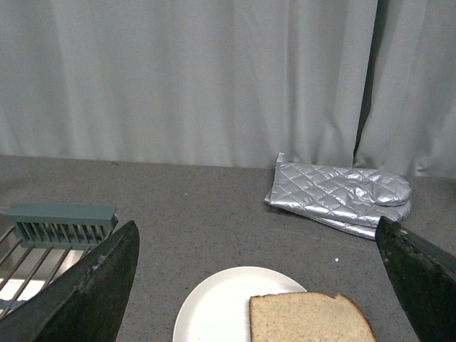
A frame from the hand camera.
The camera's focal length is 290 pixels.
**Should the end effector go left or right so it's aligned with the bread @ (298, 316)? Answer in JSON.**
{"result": "right"}

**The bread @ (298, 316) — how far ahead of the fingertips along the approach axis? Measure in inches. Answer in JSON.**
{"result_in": 5.1}

